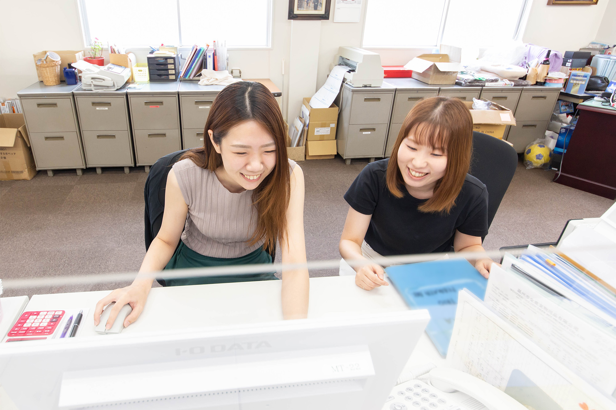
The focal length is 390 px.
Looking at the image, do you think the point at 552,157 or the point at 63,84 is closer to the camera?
the point at 63,84

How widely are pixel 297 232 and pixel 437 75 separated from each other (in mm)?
2938

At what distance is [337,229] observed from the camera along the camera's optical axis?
8.62 ft

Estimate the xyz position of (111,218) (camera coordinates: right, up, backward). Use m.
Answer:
(-1.32, -0.09, -2.61)

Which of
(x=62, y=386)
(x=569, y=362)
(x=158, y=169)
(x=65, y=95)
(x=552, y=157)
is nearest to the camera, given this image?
(x=62, y=386)

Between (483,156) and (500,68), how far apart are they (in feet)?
9.00

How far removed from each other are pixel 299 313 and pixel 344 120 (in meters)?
2.83

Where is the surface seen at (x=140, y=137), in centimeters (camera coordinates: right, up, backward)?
(-137, 55, -318)

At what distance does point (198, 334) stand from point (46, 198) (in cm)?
298

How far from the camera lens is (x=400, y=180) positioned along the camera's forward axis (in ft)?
4.22

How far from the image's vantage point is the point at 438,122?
3.73 feet

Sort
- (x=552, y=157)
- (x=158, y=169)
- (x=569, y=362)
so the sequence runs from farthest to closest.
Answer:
(x=552, y=157) > (x=158, y=169) > (x=569, y=362)

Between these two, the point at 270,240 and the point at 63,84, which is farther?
the point at 63,84

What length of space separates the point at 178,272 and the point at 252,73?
9.56 feet

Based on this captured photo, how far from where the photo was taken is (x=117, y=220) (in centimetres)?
261

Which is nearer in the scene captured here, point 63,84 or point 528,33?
point 63,84

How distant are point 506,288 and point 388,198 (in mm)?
578

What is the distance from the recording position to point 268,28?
362 cm

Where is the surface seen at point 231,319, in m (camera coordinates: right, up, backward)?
(-0.18, -0.27, -0.91)

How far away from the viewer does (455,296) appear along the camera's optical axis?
99cm

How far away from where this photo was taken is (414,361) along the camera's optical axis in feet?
2.80

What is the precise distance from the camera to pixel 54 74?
9.98ft

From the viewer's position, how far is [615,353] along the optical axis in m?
0.60
